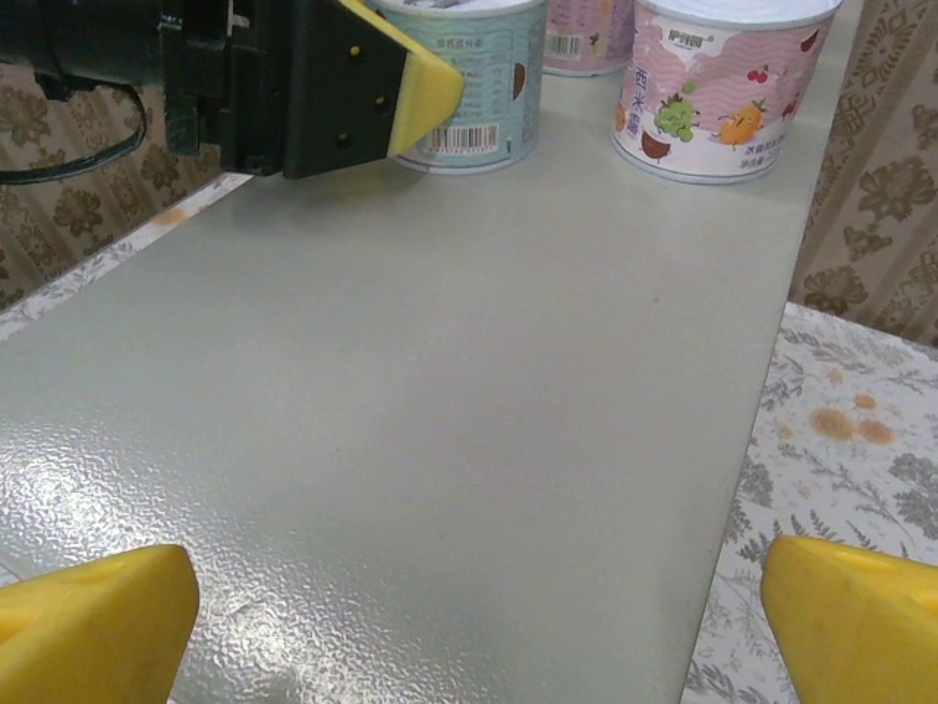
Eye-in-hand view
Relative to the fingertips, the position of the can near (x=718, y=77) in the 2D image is higher.
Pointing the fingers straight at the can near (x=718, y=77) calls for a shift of 89 mm to the right and 75 mm up.
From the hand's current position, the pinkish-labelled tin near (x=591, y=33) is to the right.
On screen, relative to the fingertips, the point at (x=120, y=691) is lower.
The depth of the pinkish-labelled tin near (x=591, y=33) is 292 mm.
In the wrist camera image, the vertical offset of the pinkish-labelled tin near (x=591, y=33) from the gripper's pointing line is 97 mm up.
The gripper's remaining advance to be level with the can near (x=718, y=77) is 158 mm.
